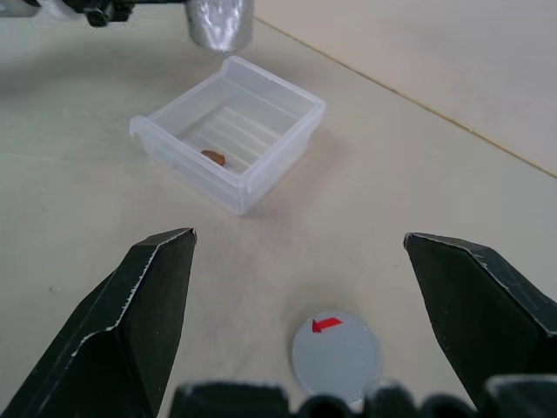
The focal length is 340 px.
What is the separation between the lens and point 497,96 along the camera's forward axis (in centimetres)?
36.4

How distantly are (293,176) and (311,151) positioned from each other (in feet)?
0.11

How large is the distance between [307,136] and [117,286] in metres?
0.21

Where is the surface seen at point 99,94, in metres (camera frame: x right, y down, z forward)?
(-0.154, -0.100, 0.298)

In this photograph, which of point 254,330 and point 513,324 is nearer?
point 513,324

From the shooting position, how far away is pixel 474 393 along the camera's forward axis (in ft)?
0.24

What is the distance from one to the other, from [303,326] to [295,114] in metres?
0.17

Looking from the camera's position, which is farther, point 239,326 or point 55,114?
point 55,114

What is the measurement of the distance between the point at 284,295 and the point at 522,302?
0.527 ft

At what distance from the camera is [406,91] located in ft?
1.16

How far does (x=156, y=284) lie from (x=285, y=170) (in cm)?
20.3

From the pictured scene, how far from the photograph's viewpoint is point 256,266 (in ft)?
0.73

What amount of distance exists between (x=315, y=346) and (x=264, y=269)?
57 mm

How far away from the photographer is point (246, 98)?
30.8 cm

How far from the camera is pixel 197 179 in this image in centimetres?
24.9

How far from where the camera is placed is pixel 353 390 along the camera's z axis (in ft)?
0.60

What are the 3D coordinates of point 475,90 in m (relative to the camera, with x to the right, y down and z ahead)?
(0.215, -0.127, 0.367)

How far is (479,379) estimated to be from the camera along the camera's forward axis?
71 millimetres

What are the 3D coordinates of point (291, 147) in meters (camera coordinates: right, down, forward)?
(0.012, -0.043, 0.245)

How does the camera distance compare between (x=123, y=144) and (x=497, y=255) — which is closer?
(x=497, y=255)

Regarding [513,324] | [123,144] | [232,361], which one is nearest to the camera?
[513,324]

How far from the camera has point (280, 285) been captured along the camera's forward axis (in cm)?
21.7

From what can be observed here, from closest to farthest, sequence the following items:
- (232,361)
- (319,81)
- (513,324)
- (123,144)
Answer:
(513,324) < (232,361) < (123,144) < (319,81)
